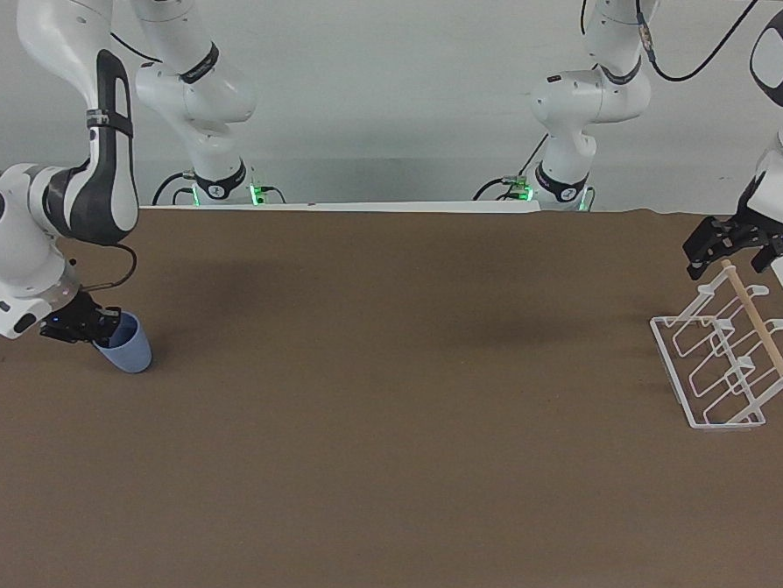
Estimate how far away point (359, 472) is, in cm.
89.0
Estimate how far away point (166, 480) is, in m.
0.876
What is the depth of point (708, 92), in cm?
171.9
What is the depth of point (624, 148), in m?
1.882
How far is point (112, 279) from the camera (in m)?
1.111
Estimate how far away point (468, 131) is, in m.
1.821
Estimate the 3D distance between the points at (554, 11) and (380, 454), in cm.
131.6
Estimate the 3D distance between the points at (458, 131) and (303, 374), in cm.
117.1
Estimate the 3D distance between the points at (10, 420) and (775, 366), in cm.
125.2
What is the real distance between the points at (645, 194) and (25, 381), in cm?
204.8
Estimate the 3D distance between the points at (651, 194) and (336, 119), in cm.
122.4
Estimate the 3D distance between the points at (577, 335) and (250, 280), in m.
0.668
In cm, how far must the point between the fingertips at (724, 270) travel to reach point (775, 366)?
21.3
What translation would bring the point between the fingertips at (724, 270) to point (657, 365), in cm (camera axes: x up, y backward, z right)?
-15.7, -27.7, 4.8
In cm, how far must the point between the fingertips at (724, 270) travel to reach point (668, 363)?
32.2
